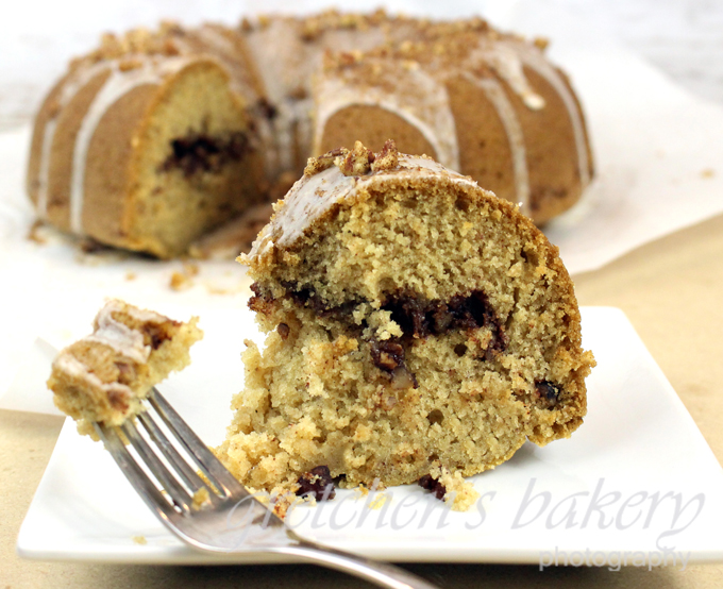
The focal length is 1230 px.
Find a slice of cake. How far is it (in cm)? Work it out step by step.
Location: (402, 330)
Opposite edges: (233, 403), (565, 272)
Apparent size = sqrt((565 - 233)^2 + (403 - 272)^2) = 357 px
True size: about 8.6 cm
Depth = focal length * true size / apparent size = 1230 * 8.6 / 357 = 29.6 cm
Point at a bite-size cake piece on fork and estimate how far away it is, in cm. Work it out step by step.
Location: (119, 364)
Opposite edges: (59, 407), (197, 317)
Apparent size = sqrt((197 - 59)^2 + (407 - 317)^2) = 165 px
True size: about 3.6 cm
Depth = focal length * true size / apparent size = 1230 * 3.6 / 165 = 26.8 cm
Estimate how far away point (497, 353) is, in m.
0.30
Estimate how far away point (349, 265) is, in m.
0.29
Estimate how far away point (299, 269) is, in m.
0.30
